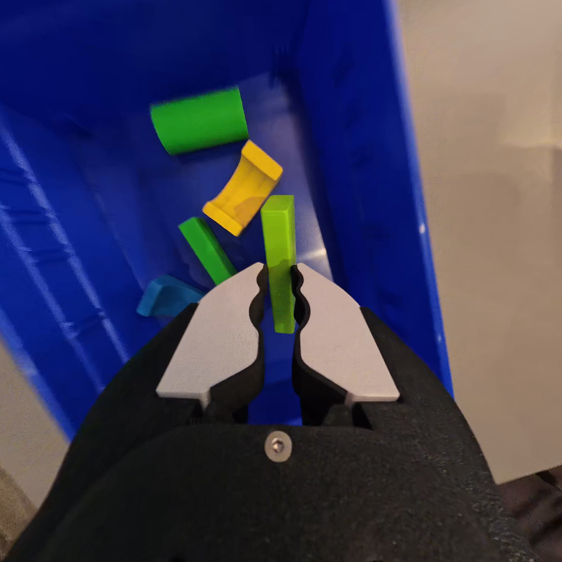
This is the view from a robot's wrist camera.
### Of the two, the spot at pixel (78, 456) and the spot at pixel (279, 295), which one is farther back?
the spot at pixel (279, 295)

### Of the two, the spot at pixel (86, 266) and the spot at pixel (560, 492), which one is farther back?
the spot at pixel (560, 492)

### Of the two, the spot at pixel (553, 371) and the spot at pixel (204, 61), which one is farther back?
the spot at pixel (553, 371)

### Checking: how far is the spot at pixel (346, 188) from my camera right now?
approximately 6.6in

### If I drew a straight line from the spot at pixel (346, 188) to the spot at pixel (86, 266), how long would it be?
approximately 7.5in

### How distant is the spot at pixel (204, 61) from the spot at pixel (553, 371)?
approximately 17.4in

